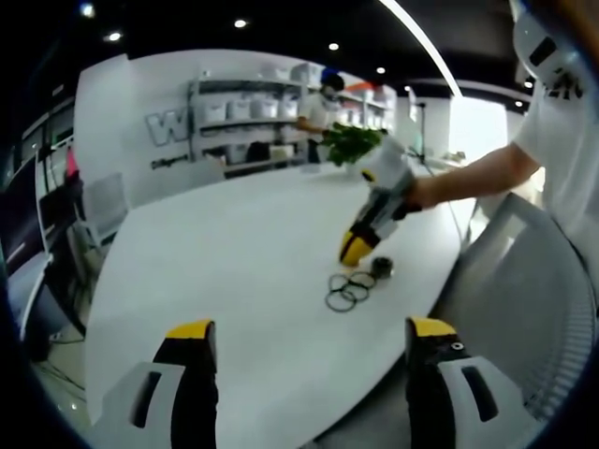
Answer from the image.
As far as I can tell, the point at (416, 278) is 30.1 cm from the camera.
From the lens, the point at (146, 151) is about 170.3 cm away.
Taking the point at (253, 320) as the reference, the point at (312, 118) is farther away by 137.6 cm.
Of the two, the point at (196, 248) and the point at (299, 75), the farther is the point at (299, 75).
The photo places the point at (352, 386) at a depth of 15.4 cm.
